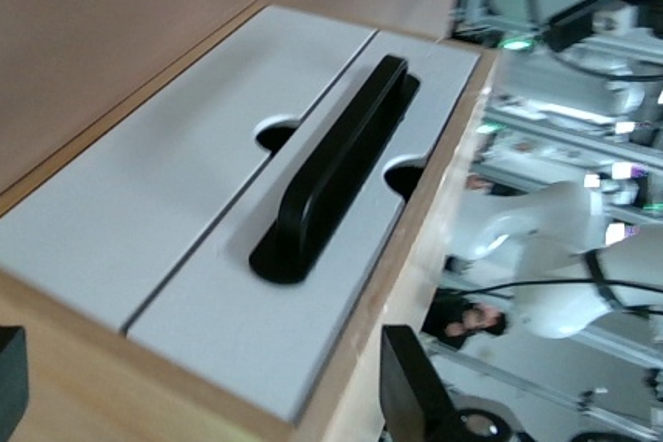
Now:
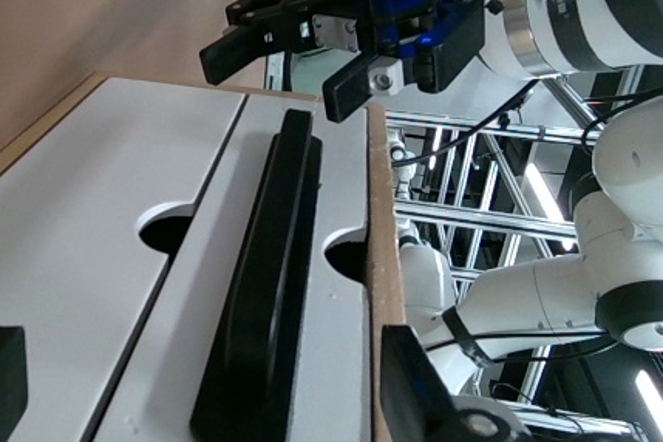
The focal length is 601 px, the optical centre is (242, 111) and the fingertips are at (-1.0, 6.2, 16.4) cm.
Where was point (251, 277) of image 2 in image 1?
[303, 176]
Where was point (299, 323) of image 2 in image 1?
[342, 215]
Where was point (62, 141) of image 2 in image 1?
[219, 57]
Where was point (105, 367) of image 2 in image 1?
[209, 217]
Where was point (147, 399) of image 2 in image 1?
[229, 239]
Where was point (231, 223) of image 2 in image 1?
[322, 137]
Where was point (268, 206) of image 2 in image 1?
[339, 126]
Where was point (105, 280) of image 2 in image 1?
[223, 164]
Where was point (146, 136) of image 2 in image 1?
[282, 60]
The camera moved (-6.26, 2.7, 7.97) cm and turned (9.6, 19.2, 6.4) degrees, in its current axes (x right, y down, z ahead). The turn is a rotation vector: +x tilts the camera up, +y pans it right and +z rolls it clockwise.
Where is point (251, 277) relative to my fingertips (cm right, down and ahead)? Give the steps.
Same point in image 1: (303, 176)
Lens distortion: small
Corrected for the turn = (303, 176) rotated by (-9.6, -19.2, -6.4) degrees = (111, 288)
Parallax in x = 111 - 251 = -140 px
Pixels from centre = 111 - 242 = -131 px
Depth = (focal length · move right - pixels from centre · move ahead) / parallax = (601 · (-6.26) - (-131) · 7.97) / (-140) = (-3762.26 - (-1044.07)) / (-140) = -2718.19 / (-140) = 19.4 cm
Right of the camera = (x - centre x) · depth / focal length = (251 - 242) · 19.4 / 601 = 0.3 cm
Down from the camera = (y - centre y) · depth / focal length = (277 - 111) · 19.4 / 601 = 5.4 cm
Offset = (right, down, depth) - fingertips = (0.3, 5.4, 19.4) - (-1.0, 6.2, 16.4) = (1.3, -0.8, 3.0) cm
Between the fingers? no
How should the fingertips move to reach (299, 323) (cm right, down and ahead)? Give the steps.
Same point in image 1: (342, 215)
Lens distortion: small
Corrected for the turn = (342, 215) rotated by (-9.6, -19.2, -6.4) degrees = (156, 322)
Parallax in x = 156 - 299 = -143 px
Pixels from centre = 156 - 242 = -86 px
Depth = (focal length · move right - pixels from centre · move ahead) / parallax = (601 · (-6.26) - (-86) · 7.97) / (-143) = (-3762.26 - (-685.42)) / (-143) = -3076.84 / (-143) = 21.5 cm
Right of the camera = (x - centre x) · depth / focal length = (299 - 242) · 21.5 / 601 = 2.0 cm
Down from the camera = (y - centre y) · depth / focal length = (323 - 111) · 21.5 / 601 = 7.6 cm
Offset = (right, down, depth) - fingertips = (2.0, 7.6, 21.5) - (-1.0, 6.2, 16.4) = (3.0, 1.4, 5.1) cm
Between the fingers? no
